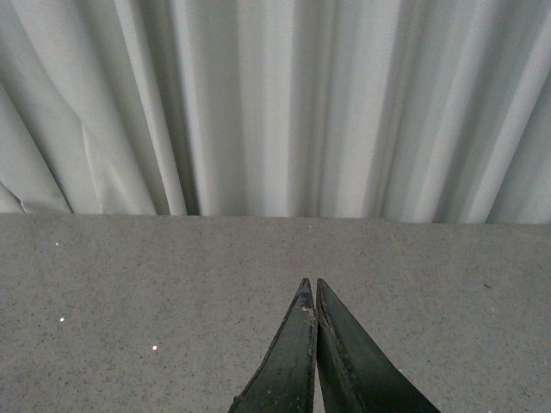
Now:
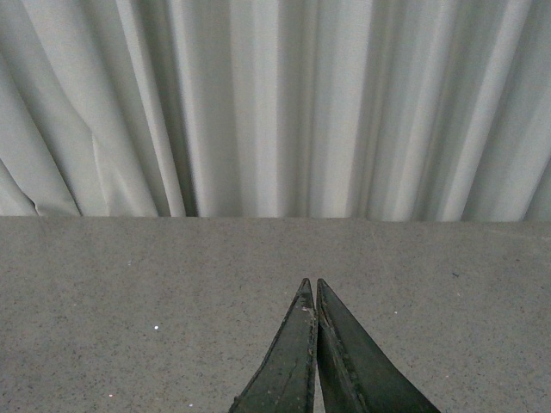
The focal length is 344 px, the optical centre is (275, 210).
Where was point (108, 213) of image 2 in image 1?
[101, 211]
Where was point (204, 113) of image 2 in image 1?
[208, 101]
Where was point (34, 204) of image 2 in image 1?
[20, 200]
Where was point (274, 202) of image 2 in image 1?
[283, 201]
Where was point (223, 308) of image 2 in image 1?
[230, 324]
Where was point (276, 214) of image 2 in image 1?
[286, 214]
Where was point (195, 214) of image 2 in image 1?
[197, 213]
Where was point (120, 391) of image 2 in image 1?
out of view
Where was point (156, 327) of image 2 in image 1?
[154, 347]
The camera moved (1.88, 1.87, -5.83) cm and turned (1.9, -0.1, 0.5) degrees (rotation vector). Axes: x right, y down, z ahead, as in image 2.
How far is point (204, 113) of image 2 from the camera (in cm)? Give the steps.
In image 1: (208, 101)
Lens distortion: small
Without the rotation = (208, 101) rotated by (-1.9, 0.1, -0.5) degrees = (208, 114)
Disparity in x = 208 - 204 = 4 px, too small to triangulate
Estimated depth: about 58.0 cm
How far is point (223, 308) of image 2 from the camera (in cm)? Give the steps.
In image 1: (230, 324)
Lens distortion: small
Without the rotation = (230, 324) rotated by (-1.9, 0.1, -0.5) degrees = (231, 337)
Disparity in y = 337 - 308 = 29 px
Pixels from centre = 337 - 210 = 127 px
Depth = (focal length * move down - pixels from centre * move ahead) / disparity = (344 * 1.87 - 127 * (-5.83)) / 29 = (643.28 - (-740.41)) / 29 = 1383.69 / 29 = 47.7 cm
